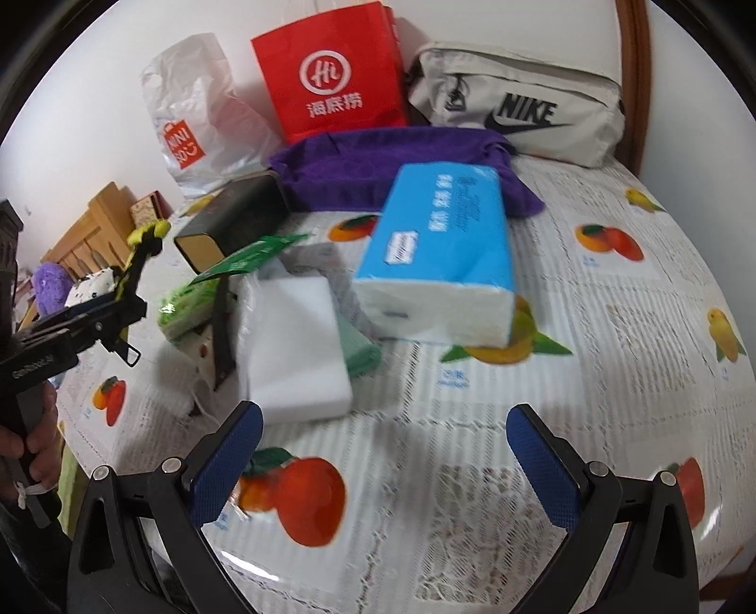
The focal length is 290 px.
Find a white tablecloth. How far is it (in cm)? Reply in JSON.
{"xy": [614, 293], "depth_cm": 18.4}
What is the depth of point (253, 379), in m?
0.143
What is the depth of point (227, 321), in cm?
18.2
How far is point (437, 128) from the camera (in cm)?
37.5
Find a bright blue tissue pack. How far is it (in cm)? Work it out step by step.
Location: (439, 246)
Opposite edges: (363, 251), (511, 255)
Span in pixels = sqrt((511 - 363)^2 + (255 - 251)^2) = 148 px
Real span ≈ 8.6 cm
Distance = focal length * real span / span in pixels = 290 * 8.6 / 148 = 16.9 cm
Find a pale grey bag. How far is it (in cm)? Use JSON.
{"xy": [519, 109], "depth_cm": 30.5}
